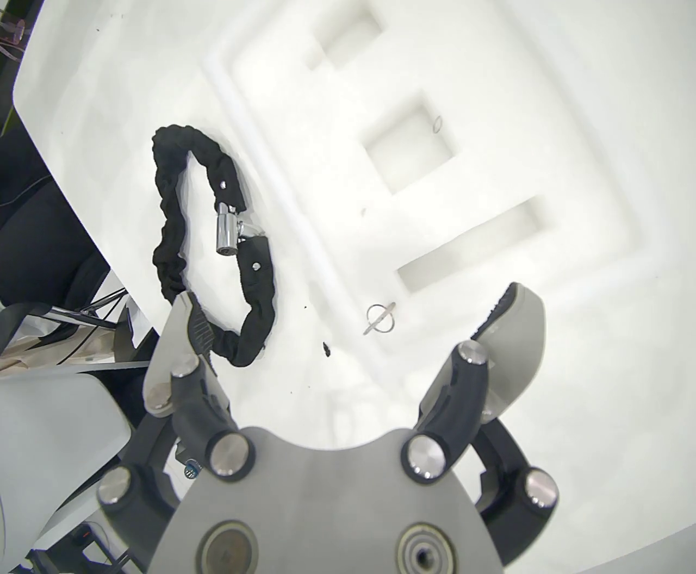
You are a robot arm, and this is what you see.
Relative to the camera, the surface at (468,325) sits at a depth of 0.18 m.
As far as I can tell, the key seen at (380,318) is 0.24 m from the camera.
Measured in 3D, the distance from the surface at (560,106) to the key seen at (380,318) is 0.19 m.
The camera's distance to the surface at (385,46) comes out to 0.17 m.
